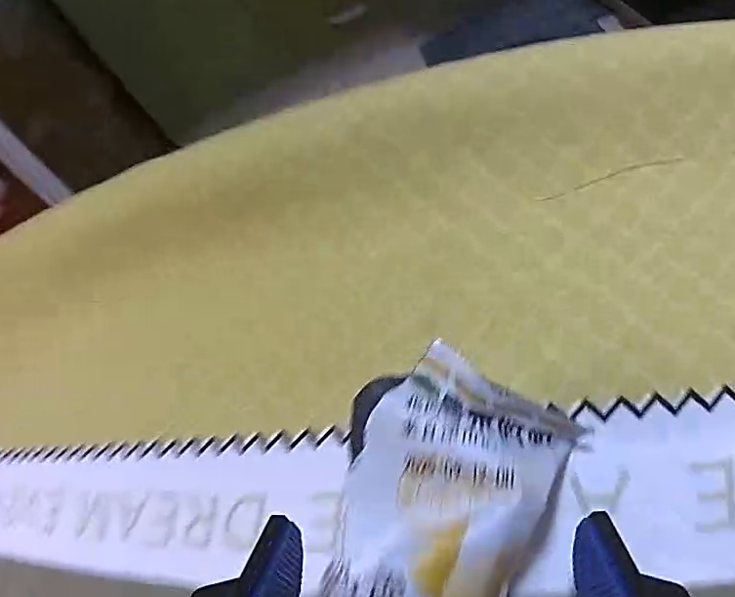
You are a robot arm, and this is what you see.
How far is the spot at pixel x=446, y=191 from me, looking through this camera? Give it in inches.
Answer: 8.7 inches.
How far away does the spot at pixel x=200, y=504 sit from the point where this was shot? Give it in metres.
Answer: 0.213 metres.
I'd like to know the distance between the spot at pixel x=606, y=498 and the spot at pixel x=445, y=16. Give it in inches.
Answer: 65.8 inches.
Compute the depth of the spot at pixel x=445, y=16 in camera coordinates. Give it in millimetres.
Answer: 1584 millimetres.
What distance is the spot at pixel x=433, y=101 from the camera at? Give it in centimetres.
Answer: 23.3 centimetres.
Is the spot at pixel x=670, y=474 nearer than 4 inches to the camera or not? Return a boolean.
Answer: False
